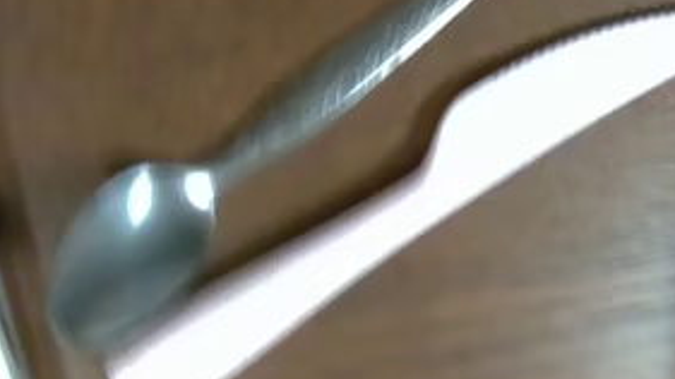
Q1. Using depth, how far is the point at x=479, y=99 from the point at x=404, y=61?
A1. roughly 0.019 m

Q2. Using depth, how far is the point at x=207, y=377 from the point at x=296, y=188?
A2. roughly 0.055 m

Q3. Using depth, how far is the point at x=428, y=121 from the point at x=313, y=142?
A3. roughly 0.027 m

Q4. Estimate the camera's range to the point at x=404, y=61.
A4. The camera is 0.182 m from the point at x=404, y=61.

